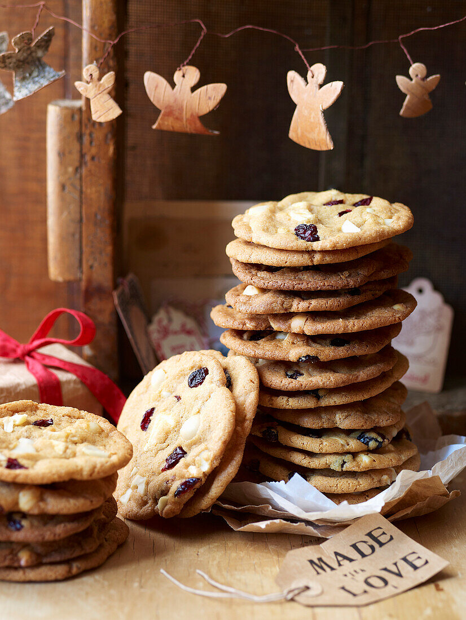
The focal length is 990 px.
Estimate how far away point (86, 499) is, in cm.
43.4
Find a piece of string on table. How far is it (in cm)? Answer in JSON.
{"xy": [234, 590], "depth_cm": 44.0}
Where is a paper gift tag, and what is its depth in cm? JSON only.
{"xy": [358, 565], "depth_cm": 45.5}
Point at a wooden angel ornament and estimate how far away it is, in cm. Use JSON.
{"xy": [311, 107], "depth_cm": 49.6}
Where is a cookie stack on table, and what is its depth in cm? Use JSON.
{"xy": [322, 339], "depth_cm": 49.3}
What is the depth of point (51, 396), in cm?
55.0
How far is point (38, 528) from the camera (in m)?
0.431
